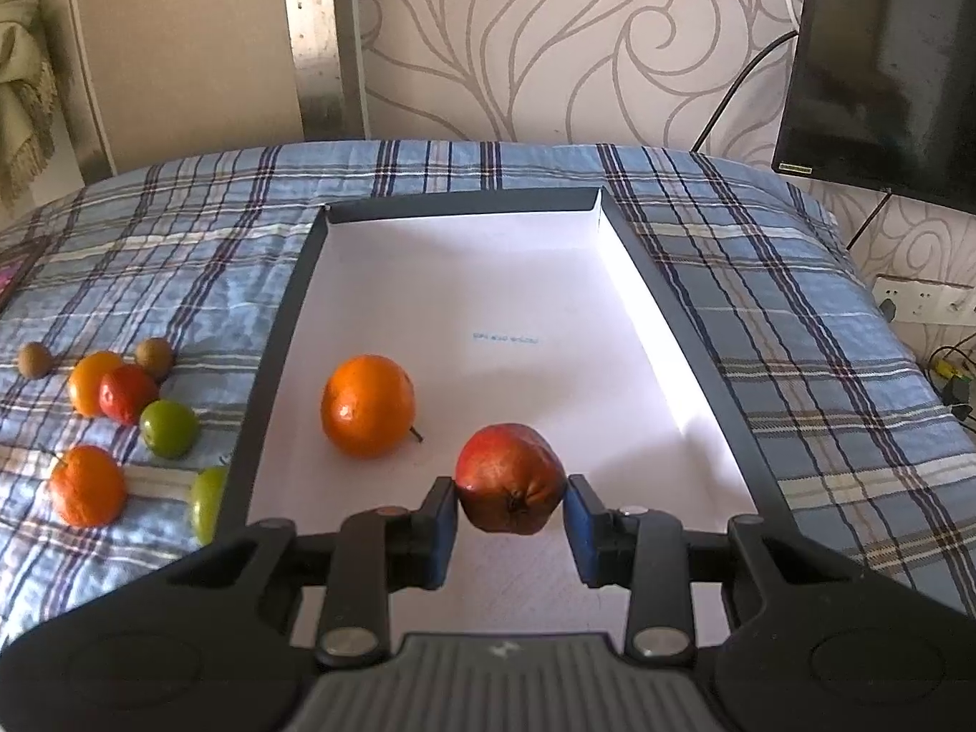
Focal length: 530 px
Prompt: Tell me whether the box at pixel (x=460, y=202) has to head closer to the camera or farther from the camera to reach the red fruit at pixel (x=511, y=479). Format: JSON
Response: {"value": "closer"}

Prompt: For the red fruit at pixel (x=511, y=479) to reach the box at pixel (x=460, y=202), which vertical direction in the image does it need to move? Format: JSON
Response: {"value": "up"}

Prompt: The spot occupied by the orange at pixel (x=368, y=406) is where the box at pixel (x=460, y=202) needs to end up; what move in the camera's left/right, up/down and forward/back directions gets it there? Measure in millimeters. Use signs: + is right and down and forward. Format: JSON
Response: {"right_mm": -22, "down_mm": 111, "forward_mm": -122}

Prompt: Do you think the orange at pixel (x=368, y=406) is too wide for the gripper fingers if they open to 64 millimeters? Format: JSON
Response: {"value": false}

